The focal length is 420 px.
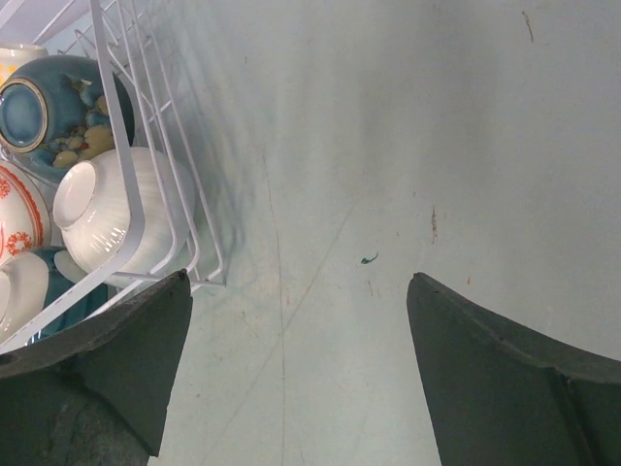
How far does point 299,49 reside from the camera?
0.36 m

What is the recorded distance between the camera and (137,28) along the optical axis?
1.651 ft

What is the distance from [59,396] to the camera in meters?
0.07

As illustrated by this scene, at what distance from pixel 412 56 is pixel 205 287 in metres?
0.24

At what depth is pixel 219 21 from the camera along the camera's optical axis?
0.44m

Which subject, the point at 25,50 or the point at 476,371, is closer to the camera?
the point at 476,371

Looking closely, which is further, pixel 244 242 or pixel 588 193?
pixel 244 242

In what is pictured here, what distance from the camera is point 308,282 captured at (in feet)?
0.95

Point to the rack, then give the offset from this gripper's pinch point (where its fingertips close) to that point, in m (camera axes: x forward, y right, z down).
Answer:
[118, 126], offset (0.123, -0.122, -0.087)

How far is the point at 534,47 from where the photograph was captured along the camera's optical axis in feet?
0.85

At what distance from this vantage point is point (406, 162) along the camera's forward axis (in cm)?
28.0

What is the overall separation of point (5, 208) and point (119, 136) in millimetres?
193

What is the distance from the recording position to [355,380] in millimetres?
253

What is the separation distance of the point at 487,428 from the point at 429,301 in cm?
4.3

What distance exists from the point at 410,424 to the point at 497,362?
0.17m

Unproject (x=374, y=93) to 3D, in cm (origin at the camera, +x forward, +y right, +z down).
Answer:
(31.0, 4.7, -10.3)

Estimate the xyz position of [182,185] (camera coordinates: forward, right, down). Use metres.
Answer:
(0.308, -0.095, -0.035)
